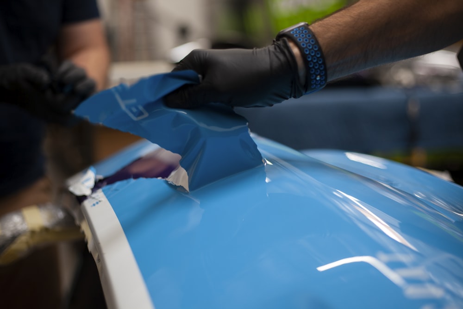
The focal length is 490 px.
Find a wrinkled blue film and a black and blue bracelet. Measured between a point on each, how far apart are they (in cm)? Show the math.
Wrinkled blue film: pixel (178, 129), depth ≈ 47.6 cm
Black and blue bracelet: pixel (308, 55), depth ≈ 49.5 cm
Difference in the image plane ≈ 15.0 cm
Depth difference = 49.5 − 47.6 = 1.9 cm
Straight-line distance = √(difference in the image plane² + depth difference²) = √(15.0² + 1.9²) = 15.1 cm
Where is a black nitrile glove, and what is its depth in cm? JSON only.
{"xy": [239, 78], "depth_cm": 48.1}
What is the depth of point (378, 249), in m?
0.395
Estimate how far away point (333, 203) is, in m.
0.436
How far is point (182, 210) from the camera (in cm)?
45.4
